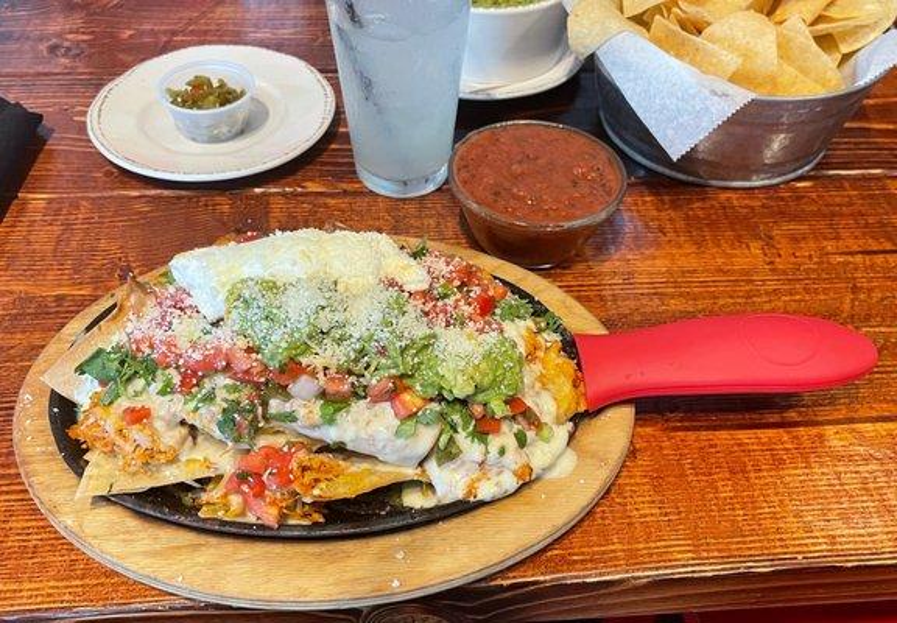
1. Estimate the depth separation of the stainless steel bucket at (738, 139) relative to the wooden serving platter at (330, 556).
about 206 millimetres
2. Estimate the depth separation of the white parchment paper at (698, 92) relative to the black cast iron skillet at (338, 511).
about 153 millimetres
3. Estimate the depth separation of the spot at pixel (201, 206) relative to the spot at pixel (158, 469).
about 207 millimetres
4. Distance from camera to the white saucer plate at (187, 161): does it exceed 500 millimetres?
yes
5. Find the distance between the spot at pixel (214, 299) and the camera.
about 639 millimetres
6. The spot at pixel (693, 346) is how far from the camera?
about 675 millimetres
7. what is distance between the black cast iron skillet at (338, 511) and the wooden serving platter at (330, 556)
about 24 millimetres
